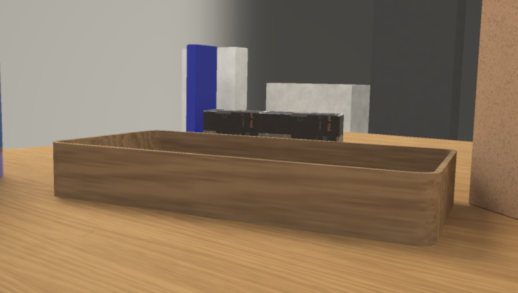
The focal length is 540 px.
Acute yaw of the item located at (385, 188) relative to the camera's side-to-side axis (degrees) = 24
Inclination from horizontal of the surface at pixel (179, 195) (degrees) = 90
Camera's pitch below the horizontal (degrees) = 6
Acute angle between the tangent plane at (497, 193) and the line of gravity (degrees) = 0
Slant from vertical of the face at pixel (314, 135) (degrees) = 0
